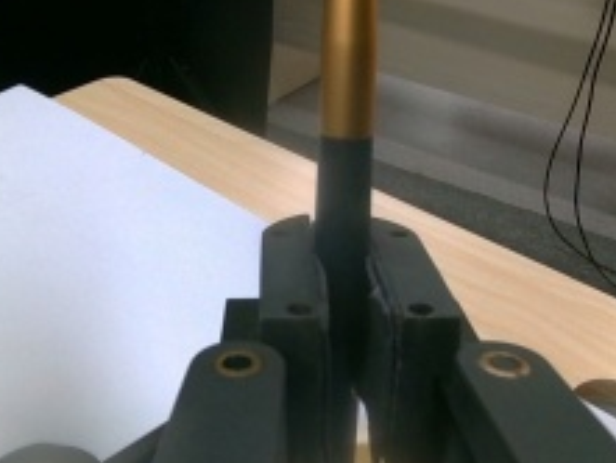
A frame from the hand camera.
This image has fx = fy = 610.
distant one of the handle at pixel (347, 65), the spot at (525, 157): the spot at (525, 157)
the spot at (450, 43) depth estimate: 1444 millimeters
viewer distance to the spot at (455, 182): 1698 millimeters
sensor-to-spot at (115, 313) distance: 329 millimeters
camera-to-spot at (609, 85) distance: 1279 millimeters
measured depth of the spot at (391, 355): 78 millimeters
